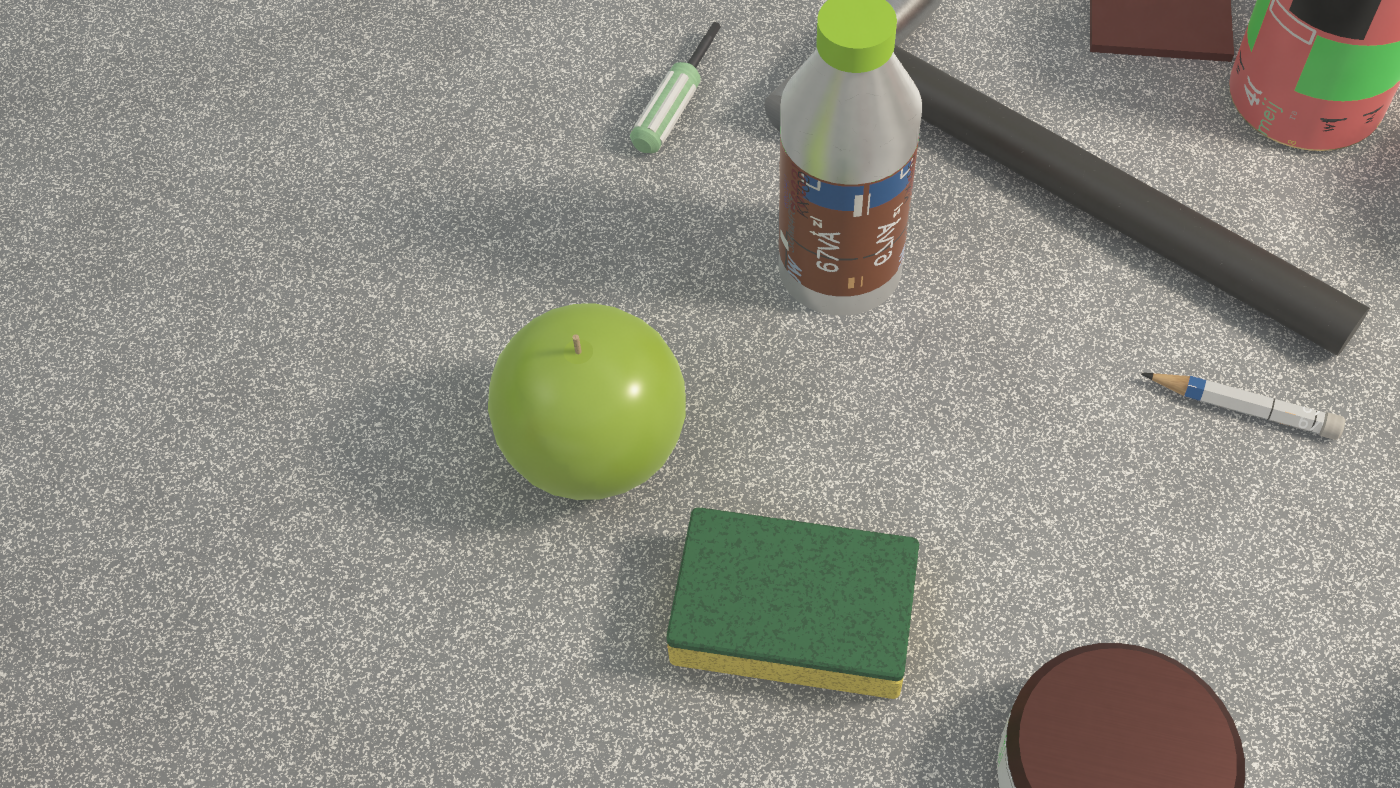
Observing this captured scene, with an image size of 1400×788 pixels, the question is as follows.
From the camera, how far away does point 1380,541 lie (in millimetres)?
643

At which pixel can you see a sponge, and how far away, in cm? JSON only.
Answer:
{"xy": [794, 602], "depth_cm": 61.1}

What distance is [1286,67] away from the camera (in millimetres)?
717

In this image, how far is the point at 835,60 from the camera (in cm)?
59.6

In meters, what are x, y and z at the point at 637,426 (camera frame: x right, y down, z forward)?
(-0.024, 0.013, 0.616)

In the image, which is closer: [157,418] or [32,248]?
[157,418]

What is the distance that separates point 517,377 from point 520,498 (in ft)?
0.231

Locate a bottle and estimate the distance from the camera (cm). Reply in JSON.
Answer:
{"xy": [847, 162], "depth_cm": 62.2}

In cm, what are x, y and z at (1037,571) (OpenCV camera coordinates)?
(13.8, 7.2, 64.2)

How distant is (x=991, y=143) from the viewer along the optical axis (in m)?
0.739

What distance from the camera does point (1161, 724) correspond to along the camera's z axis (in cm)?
57.0

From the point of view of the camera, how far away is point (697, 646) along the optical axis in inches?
23.74

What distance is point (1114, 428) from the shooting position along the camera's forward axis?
2.217 feet

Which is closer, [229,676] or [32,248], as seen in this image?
[229,676]

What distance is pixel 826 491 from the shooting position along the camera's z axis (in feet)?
2.180

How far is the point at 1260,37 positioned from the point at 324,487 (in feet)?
1.539

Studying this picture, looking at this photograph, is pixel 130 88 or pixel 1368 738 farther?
pixel 130 88

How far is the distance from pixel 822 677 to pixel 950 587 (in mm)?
70

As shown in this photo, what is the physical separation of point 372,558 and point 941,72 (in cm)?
35.2
